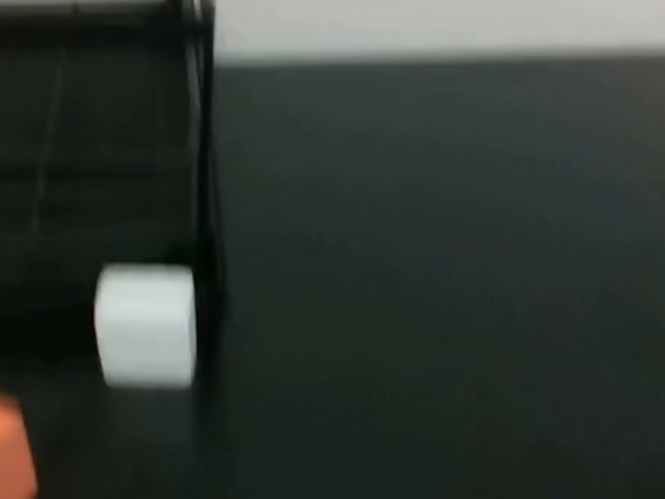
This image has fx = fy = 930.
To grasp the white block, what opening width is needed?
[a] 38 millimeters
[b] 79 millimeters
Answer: [a] 38 millimeters
